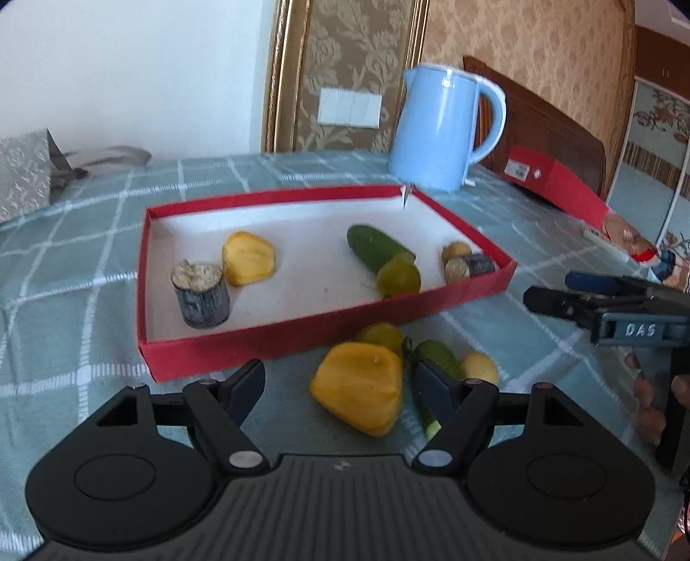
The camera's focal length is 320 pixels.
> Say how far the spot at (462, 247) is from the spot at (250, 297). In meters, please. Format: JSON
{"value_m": 0.201}
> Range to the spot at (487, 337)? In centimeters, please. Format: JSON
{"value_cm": 23.8}
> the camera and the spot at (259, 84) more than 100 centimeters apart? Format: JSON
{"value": false}
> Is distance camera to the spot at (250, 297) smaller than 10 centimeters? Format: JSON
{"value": false}
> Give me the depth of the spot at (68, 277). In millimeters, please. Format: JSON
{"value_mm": 215}
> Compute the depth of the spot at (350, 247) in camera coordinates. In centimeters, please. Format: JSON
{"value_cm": 31.3}
